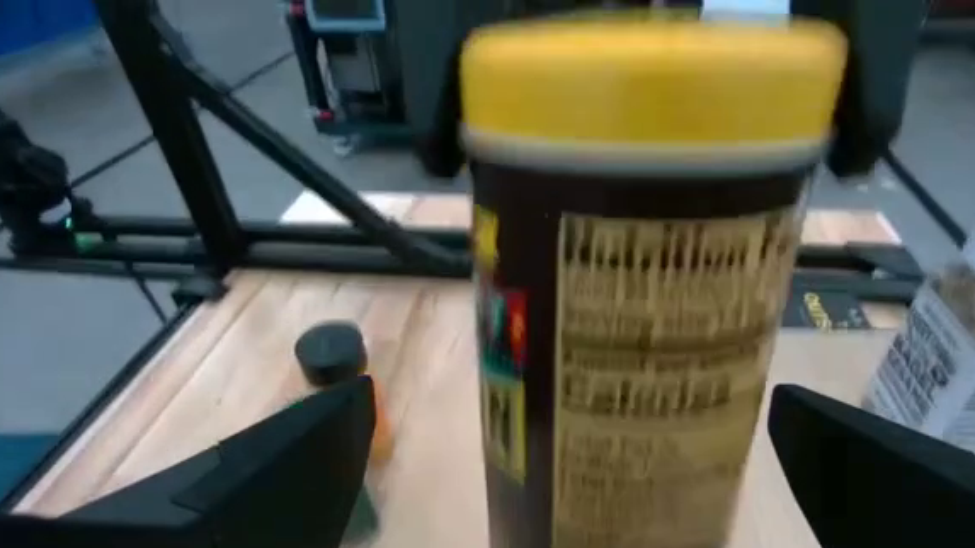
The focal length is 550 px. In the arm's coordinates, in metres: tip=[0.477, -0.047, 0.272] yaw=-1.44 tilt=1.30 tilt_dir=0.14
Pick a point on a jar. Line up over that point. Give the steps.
Jar: pixel (647, 307)
Where the gripper would land: below the image
Gap right in the image ~ 0.006 m
Gap up in the image ~ -0.025 m, ignoring height (the point only appears above the landing spot because of the viewpoint)
Image right, in the arm's axes = (cos(yaw), sin(yaw)) = (cos(-1.44), sin(-1.44)) = (0.130, -0.991)
Image up, in the arm's axes = (-sin(yaw), cos(yaw)) = (0.991, 0.130)
Move = gap right * image right + gap up * image up = 0.006 * (0.130, -0.991) + (-0.025) * (0.991, 0.130) = (-0.024, -0.009) m
Target = tip + move = (0.477, -0.047) + (-0.024, -0.009) = (0.453, -0.056) m
Distance to move = sqrt((-0.024)**2 + (-0.009)**2) = 0.026 m
Lined up to begin with (within 0.02 m)? 0.026 >= 0.02, so no
